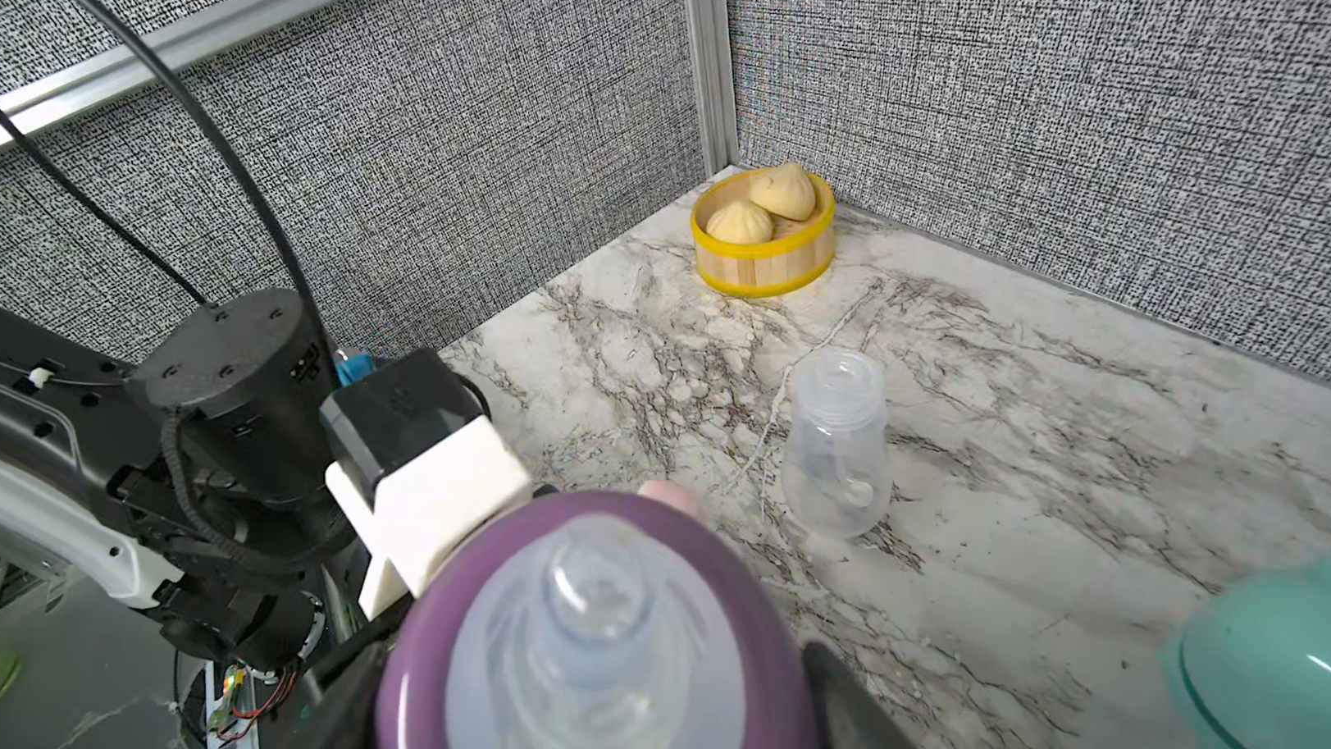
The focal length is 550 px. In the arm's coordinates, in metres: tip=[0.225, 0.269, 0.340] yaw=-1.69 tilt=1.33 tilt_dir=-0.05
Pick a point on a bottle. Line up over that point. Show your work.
Bottle: pixel (839, 461)
Going straight down, the gripper lands at: (600, 681)
Error right in the picture ~ 0.107 m
Error up in the picture ~ 0.201 m
Picture right, in the arm's axes = (cos(yaw), sin(yaw)) = (cos(-1.69), sin(-1.69)) = (-0.119, -0.993)
Picture up, in the arm's axes = (-sin(yaw), cos(yaw)) = (0.993, -0.119)
Move = error right * picture right + error up * picture up = 0.107 * (-0.119, -0.993) + 0.201 * (0.993, -0.119) = (0.187, -0.130) m
Goal = tip + move = (0.225, 0.269) + (0.187, -0.130) = (0.412, 0.139) m
Length of the move = sqrt(0.187**2 + (-0.130)**2) = 0.228 m
Lined up already (within 0.02 m)? 0.228 >= 0.02, so no
